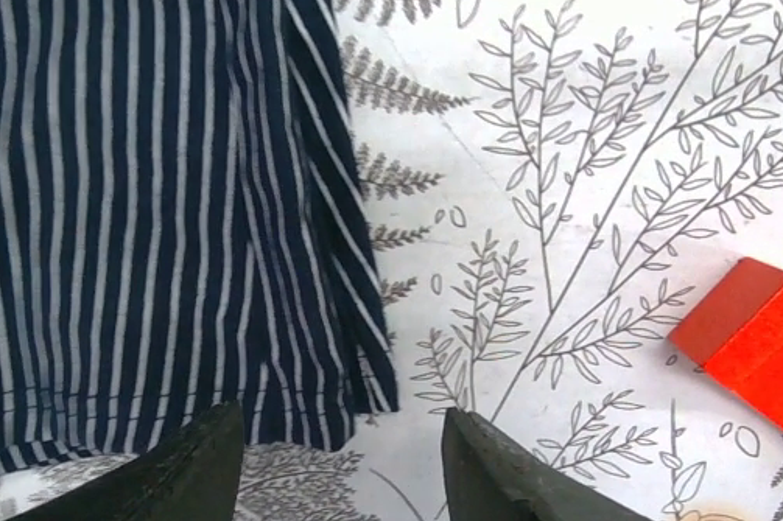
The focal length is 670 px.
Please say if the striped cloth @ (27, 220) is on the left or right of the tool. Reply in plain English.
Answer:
My answer: left.
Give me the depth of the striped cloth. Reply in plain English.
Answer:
It's about 0.172 metres away.
